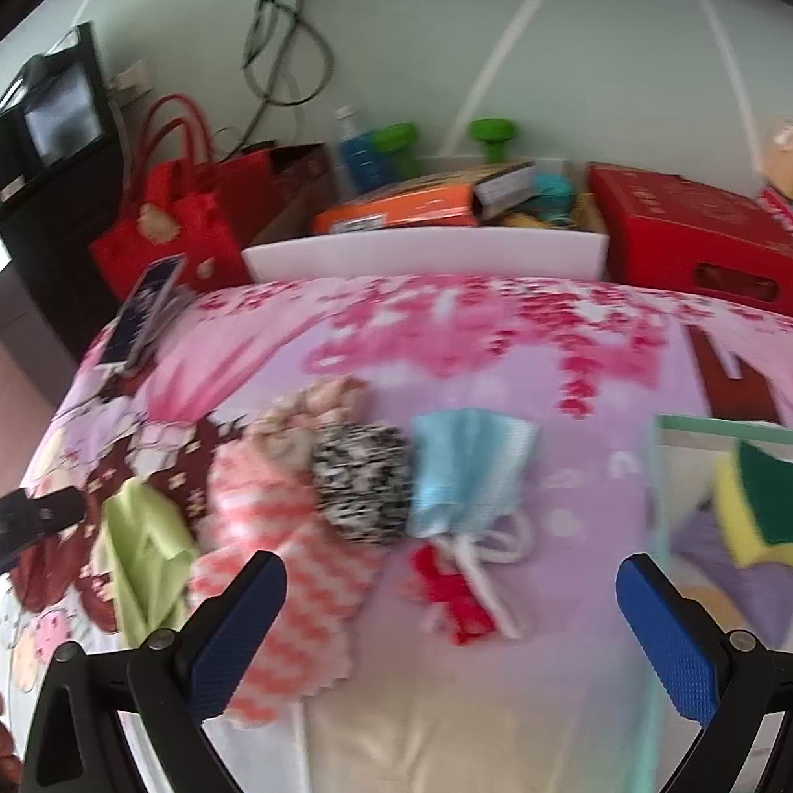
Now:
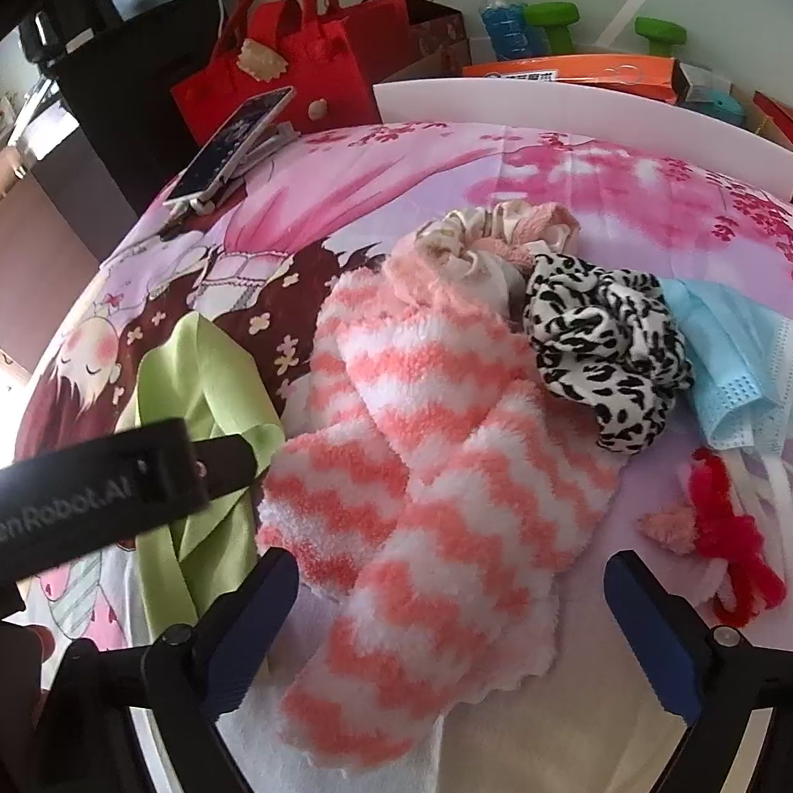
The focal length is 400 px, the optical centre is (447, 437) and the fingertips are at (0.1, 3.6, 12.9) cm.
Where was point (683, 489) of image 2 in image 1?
[414, 562]
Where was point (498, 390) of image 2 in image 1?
[296, 521]
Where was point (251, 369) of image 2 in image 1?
[175, 513]
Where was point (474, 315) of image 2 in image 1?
[278, 482]
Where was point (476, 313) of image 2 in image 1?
[278, 481]
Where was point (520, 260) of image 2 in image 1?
[319, 428]
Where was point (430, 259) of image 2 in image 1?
[258, 444]
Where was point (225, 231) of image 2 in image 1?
[147, 399]
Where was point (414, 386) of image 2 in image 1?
[251, 525]
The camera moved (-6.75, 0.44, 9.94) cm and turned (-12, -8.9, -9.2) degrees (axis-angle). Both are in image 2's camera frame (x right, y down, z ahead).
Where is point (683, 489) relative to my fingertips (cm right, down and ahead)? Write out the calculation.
Same point in image 1: (414, 562)
Lens distortion: too large to triangulate
Depth by eye ≈ 11.1 cm
Right of the camera ≈ 7.5 cm
Down from the camera ≈ 1.7 cm
Offset = (right, down, depth) - fingertips = (7.5, 1.7, 11.1) - (0.1, 3.6, 12.9) = (7.4, -1.9, -1.8) cm
Between the fingers? no
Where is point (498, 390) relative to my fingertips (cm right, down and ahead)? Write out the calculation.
Same point in image 1: (296, 521)
Lens distortion: too large to triangulate
Depth by eye ≈ 11.8 cm
Right of the camera = (x - centre x) × depth / focal length = (498 - 447) × 11.8 / 400 = 1.5 cm
Down from the camera = (y - centre y) × depth / focal length = (390 - 437) × 11.8 / 400 = -1.4 cm
Offset = (right, down, depth) - fingertips = (1.5, -1.4, 11.8) - (0.1, 3.6, 12.9) = (1.4, -5.0, -1.1) cm
Between the fingers? no
